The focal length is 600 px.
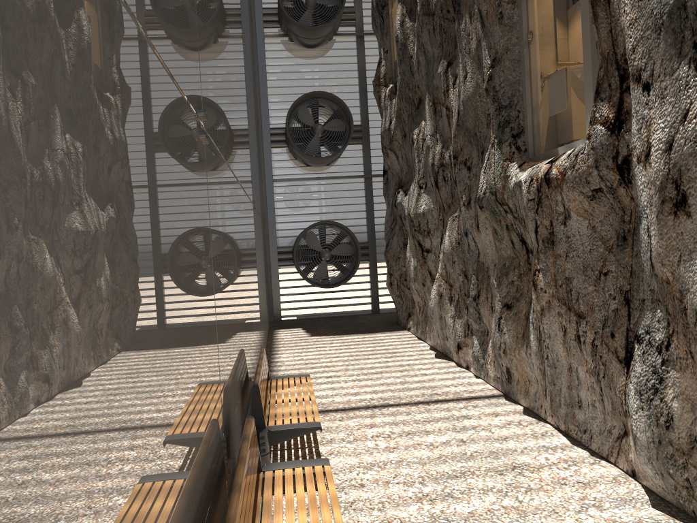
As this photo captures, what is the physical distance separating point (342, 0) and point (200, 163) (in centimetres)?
1278

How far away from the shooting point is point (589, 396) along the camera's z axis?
513 cm

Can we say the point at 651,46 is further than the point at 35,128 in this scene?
Yes

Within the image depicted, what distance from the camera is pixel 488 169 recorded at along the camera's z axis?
6.67 metres

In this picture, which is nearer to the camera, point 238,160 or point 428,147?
point 238,160

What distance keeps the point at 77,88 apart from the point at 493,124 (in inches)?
232

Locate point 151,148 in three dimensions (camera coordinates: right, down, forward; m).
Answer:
(-0.61, -0.35, 1.85)

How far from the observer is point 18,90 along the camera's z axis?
0.91 m

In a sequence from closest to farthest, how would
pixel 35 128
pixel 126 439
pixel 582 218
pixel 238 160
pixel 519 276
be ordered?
pixel 35 128
pixel 126 439
pixel 582 218
pixel 238 160
pixel 519 276

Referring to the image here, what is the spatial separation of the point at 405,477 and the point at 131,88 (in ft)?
12.8

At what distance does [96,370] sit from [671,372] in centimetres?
371

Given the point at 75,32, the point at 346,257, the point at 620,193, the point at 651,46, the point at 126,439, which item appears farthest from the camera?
the point at 346,257

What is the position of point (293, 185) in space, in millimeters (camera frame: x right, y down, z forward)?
(-1420, -1942, 15447)

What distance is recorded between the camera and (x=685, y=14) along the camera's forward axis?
11.6 ft

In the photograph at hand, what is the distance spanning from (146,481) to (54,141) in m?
0.92

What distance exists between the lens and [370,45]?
15.8m

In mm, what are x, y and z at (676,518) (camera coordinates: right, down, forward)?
(2072, 1625, 3817)

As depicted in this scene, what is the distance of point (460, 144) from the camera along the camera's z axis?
7.96 metres

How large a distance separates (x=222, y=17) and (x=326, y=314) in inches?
432

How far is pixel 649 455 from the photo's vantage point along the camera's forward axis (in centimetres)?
399

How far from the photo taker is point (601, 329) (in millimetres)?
4766

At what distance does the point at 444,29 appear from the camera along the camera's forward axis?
340 inches

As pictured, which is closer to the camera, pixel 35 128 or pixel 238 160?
pixel 35 128
